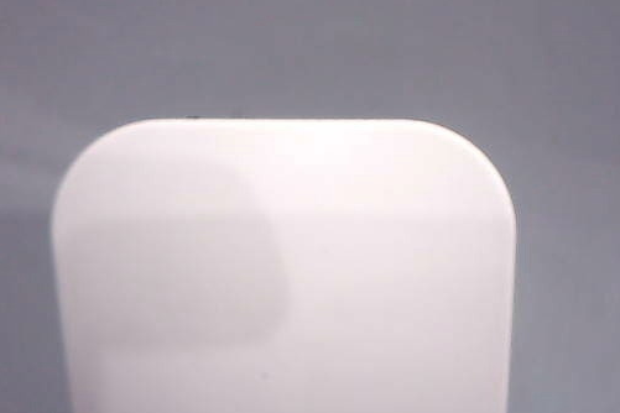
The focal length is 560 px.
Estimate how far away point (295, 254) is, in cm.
7.4
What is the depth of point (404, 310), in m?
0.08
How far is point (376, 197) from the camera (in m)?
0.07
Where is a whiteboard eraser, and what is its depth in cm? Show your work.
Location: (286, 332)
Edges: (62, 330), (510, 330)
Apparent size = 510 - 62 = 448 px
Real size ≈ 6.0 cm
Depth = focal length · real size / apparent size = 560 · 6.0 / 448 = 7.5 cm
